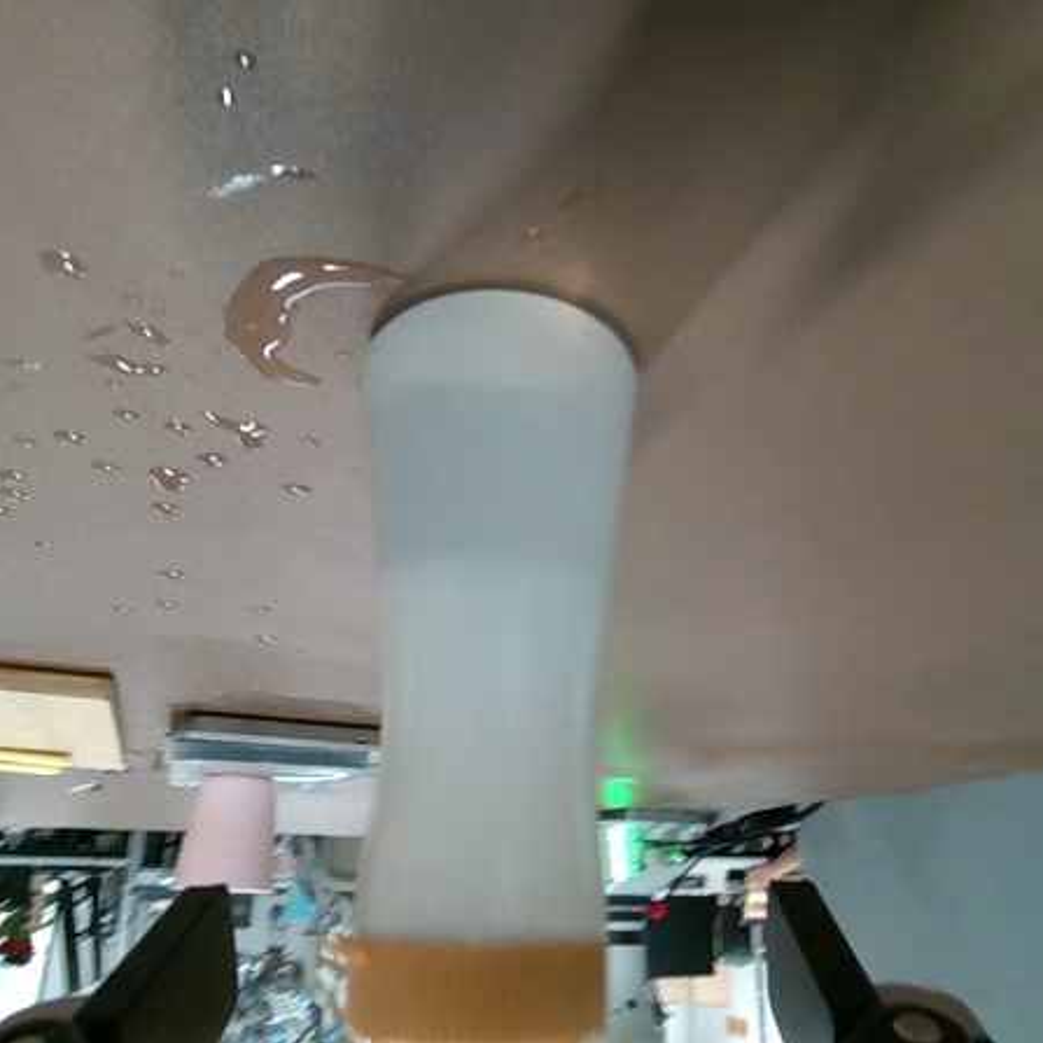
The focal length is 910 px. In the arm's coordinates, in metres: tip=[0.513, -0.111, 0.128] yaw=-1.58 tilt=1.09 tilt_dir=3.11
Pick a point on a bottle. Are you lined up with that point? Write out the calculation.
Bottle: at (488, 698)
Where the gripper would land if lowered straight down: (529, 297)
Error right in the picture ≈ -0.006 m
Error up in the picture ≈ -0.013 m
Picture right, in the arm's axes = (cos(yaw), sin(yaw)) = (cos(-1.58), sin(-1.58)) = (-0.009, -1.000)
Picture up, in the arm's axes = (-sin(yaw), cos(yaw)) = (1.000, -0.009)
Move = error right * picture right + error up * picture up = -0.006 * (-0.009, -1.000) + (-0.013) * (1.000, -0.009) = (-0.013, 0.006) m
Target = tip + move = (0.513, -0.111) + (-0.013, 0.006) = (0.500, -0.105) m
Distance to move = sqrt((-0.013)^2 + 0.006^2) = 0.014 m
Lined up (within 0.02 m)? 0.014 < 0.02, so yes
